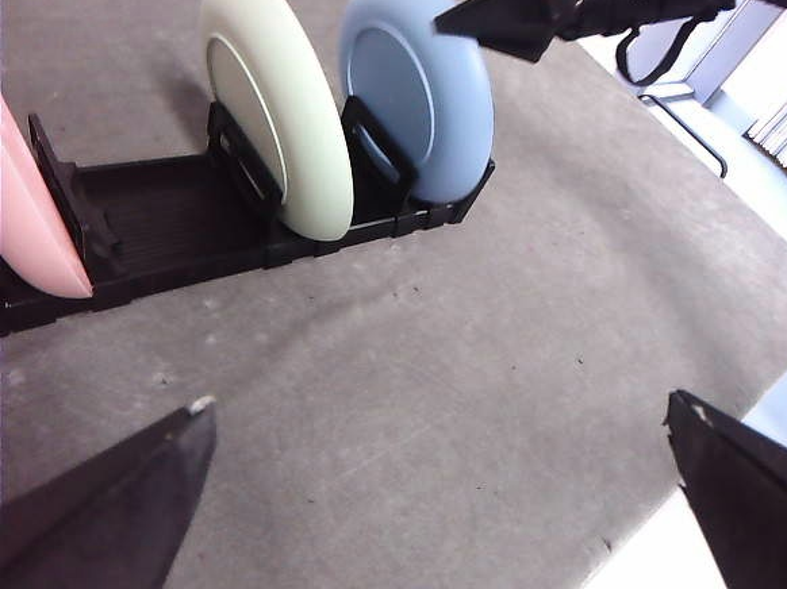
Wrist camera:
Measured against the claw, the black rack at (150, 211) lies left.
Measured against the claw, the green plate at (277, 118) lies left.
Measured against the claw, the pink plate at (27, 211) lies left.
Measured against the claw, the blue plate at (407, 91) lies left.
